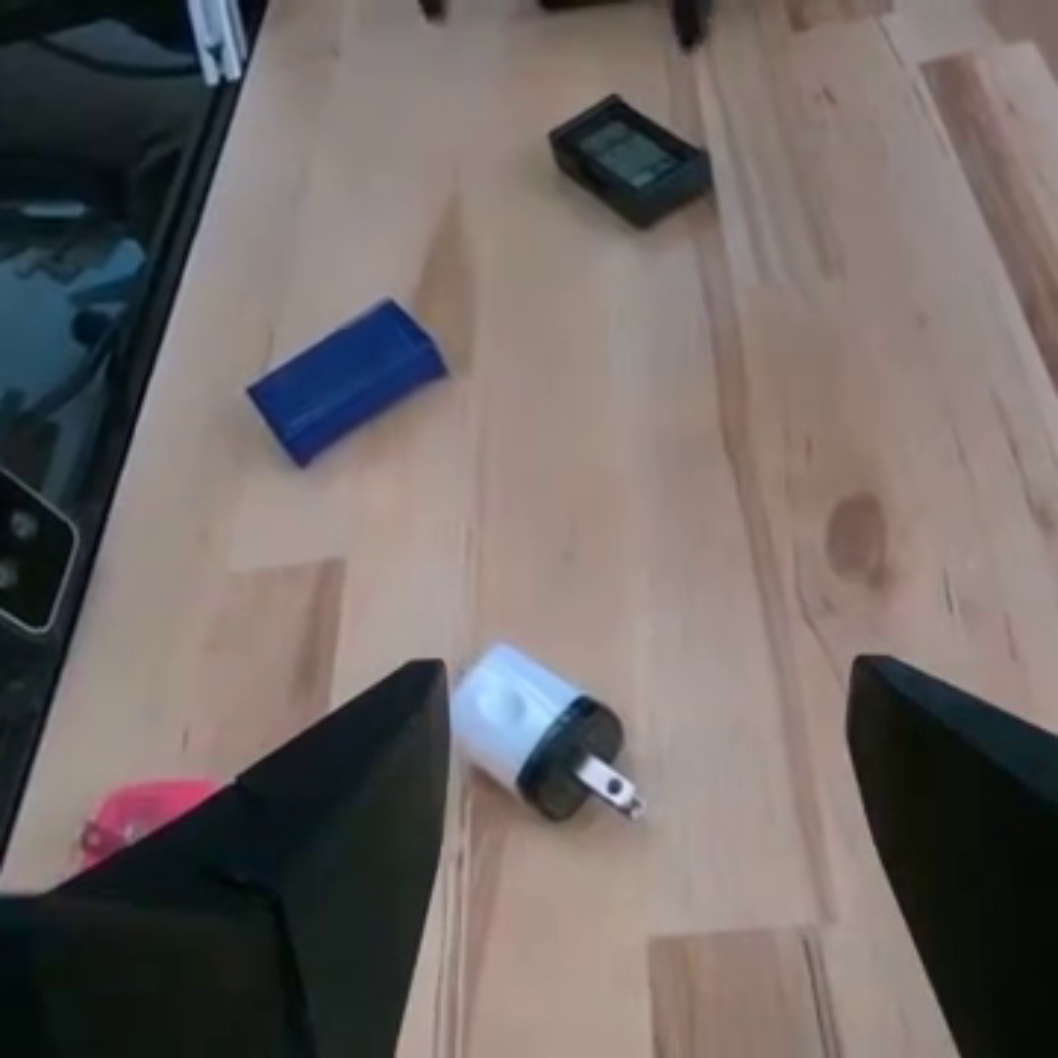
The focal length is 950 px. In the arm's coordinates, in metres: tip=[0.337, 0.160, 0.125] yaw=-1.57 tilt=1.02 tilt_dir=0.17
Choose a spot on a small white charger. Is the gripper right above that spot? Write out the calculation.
Small white charger: at (542, 736)
Spot straight below the gripper: (786, 954)
Error right in the picture ≈ -0.048 m
Error up in the picture ≈ 0.044 m
Picture right, in the arm's axes = (cos(yaw), sin(yaw)) = (cos(-1.57), sin(-1.57)) = (0.001, -1.000)
Picture up, in the arm's axes = (-sin(yaw), cos(yaw)) = (1.000, 0.001)
Move = error right · picture right + error up · picture up = -0.048 · (0.001, -1.000) + 0.044 · (1.000, 0.001) = (0.044, 0.048) m
Target = tip + move = (0.337, 0.160) + (0.044, 0.048) = (0.381, 0.208) m
Length of the move = √(0.044² + 0.048²) = 0.065 m
Lined up (within 0.02 m)? 0.065 ≥ 0.02, so no
